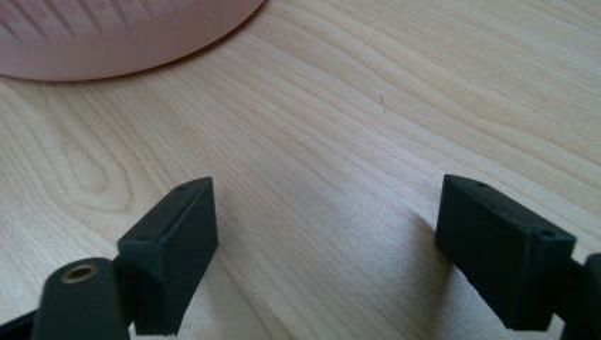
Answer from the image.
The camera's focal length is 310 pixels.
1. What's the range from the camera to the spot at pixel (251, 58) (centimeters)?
14.7 centimeters
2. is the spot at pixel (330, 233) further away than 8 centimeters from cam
yep
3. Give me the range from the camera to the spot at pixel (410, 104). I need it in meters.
0.132 meters
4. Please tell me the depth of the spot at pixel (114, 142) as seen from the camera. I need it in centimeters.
12.2 centimeters
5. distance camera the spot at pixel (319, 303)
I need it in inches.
3.7 inches
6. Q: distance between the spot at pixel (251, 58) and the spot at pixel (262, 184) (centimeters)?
6.8 centimeters
